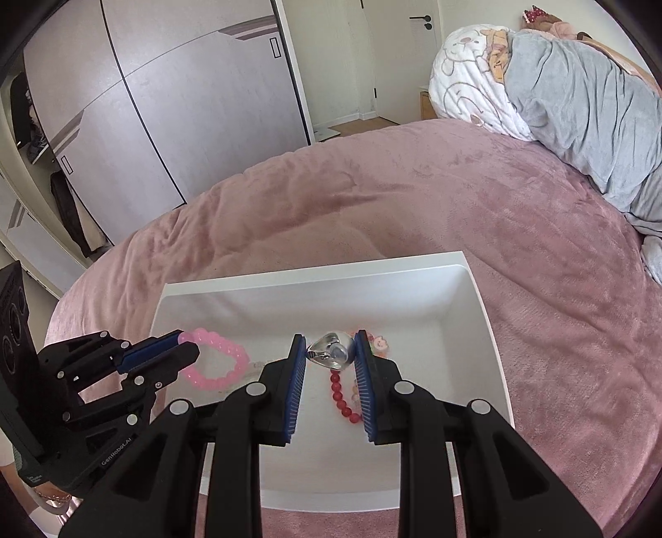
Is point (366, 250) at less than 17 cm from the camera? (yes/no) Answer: No
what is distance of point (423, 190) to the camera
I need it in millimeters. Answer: 393 mm
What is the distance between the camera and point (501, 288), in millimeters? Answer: 274 mm
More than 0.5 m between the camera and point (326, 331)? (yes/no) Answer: No
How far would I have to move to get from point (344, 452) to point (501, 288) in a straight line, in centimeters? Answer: 26.7 cm
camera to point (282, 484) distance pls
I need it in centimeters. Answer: 18.3 cm
